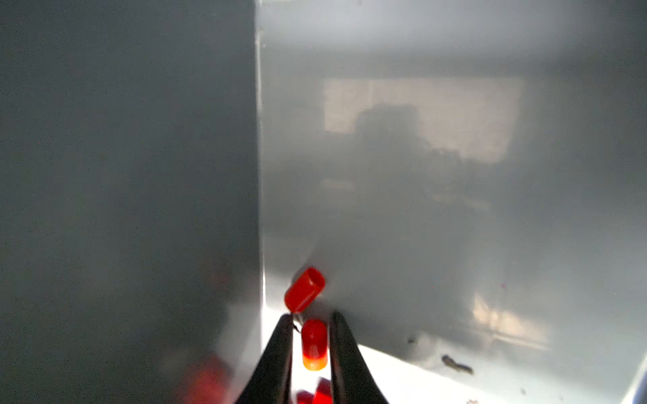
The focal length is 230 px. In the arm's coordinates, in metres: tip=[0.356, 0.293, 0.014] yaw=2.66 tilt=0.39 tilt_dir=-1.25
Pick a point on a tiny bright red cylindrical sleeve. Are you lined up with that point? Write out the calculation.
Tiny bright red cylindrical sleeve: at (308, 285)
Where the gripper would land: (315, 327)
Offset right in the image ≈ -0.003 m
Offset up in the image ≈ 0.019 m
Image right, in the arm's axes = (cos(yaw), sin(yaw)) = (cos(2.66), sin(2.66)) = (-0.886, 0.463)
Image up, in the arm's axes = (-sin(yaw), cos(yaw)) = (-0.463, -0.886)
Move = offset right · image right + offset up · image up = -0.003 · (-0.886, 0.463) + 0.019 · (-0.463, -0.886) = (-0.006, -0.018) m
Target = tip + move = (0.356, 0.293) + (-0.006, -0.018) = (0.350, 0.275) m
Distance to move = √((-0.006)² + (-0.018)²) = 0.019 m
Lined up (within 0.02 m)? 0.019 < 0.02, so yes
